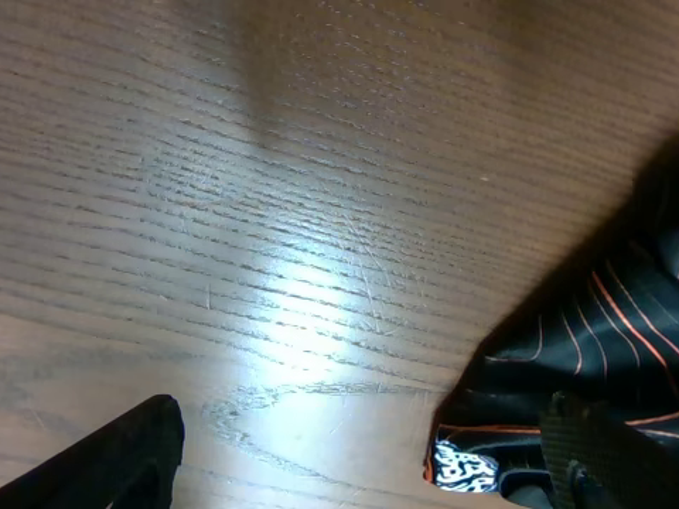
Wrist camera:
How far from point (491, 180) is the shiny black jersey at (644, 340)? Tell me briefly.
Answer: Looks like 8.2 centimetres.
Camera distance of the shiny black jersey at (644, 340)? Tell me briefly.
Answer: Maybe 16.1 centimetres.
Work out how far point (491, 180) is from the camera's viewpoint. Tell me briefly.
Answer: It's roughly 15.8 centimetres from the lens.
How far is point (410, 340) from me, looking through this camera? Tell me briefly.
Answer: Its depth is about 18.9 centimetres.
Compare point (169, 468) with point (259, 226): which one is closer to the camera? Tell me briefly.
Answer: Point (169, 468).
How far into the scene is point (654, 291), counting from the camera? Tell me briefly.
Answer: 15.0 centimetres.
Camera-to-point (669, 284) range? Tell me briefly.
Answer: About 14.7 centimetres.
the depth at point (590, 146)? Tell me briefly.
Answer: 15.3 centimetres.
